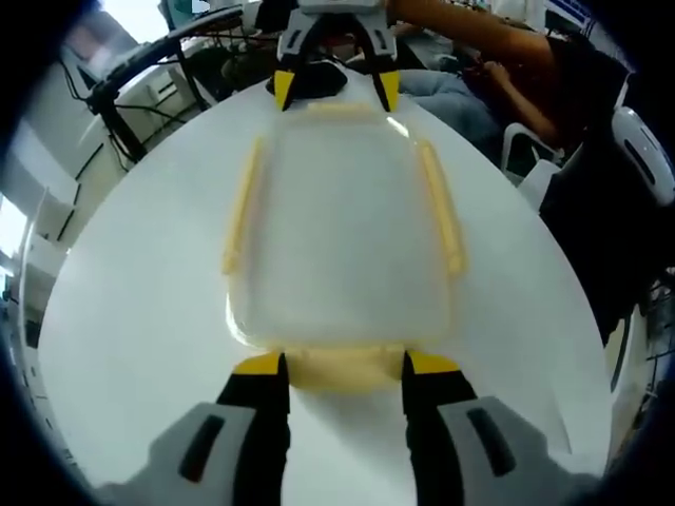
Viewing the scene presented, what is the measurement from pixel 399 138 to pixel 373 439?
0.241m

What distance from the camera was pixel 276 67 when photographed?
0.160m

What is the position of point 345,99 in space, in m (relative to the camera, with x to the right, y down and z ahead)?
(0.004, -0.174, 0.210)

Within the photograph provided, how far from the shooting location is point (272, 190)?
16.4 centimetres

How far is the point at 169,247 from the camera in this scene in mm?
151

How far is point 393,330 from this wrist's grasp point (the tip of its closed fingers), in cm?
3.4

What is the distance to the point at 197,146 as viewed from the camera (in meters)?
0.196

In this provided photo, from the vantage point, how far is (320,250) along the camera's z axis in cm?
14.6

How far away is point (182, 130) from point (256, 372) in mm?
318

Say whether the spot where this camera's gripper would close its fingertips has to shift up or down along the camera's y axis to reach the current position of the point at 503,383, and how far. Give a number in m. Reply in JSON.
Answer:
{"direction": "down", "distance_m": 0.046}

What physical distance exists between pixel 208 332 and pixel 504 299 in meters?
0.215

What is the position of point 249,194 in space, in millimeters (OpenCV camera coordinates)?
(-72, -45, 159)

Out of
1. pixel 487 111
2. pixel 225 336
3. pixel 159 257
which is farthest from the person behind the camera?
pixel 487 111

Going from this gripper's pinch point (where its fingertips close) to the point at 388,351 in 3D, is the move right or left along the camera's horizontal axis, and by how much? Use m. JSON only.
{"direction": "right", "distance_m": 0.027}

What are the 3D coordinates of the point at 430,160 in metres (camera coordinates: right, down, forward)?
(0.076, -0.078, 0.168)

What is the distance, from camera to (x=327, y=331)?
12.7cm

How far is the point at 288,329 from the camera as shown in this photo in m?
0.128

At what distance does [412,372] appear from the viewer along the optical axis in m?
0.082

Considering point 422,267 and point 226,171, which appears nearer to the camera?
point 422,267

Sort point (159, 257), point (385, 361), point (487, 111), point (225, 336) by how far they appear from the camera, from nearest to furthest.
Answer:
point (385, 361) → point (225, 336) → point (159, 257) → point (487, 111)

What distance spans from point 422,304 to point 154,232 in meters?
0.239

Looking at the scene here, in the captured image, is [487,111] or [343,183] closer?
[343,183]

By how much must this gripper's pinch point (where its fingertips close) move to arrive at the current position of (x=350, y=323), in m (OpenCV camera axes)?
(0.008, -0.007, 0.005)

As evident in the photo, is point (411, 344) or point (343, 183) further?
point (343, 183)

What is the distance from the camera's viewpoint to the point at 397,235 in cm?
14.8

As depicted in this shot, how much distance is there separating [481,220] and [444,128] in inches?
4.54
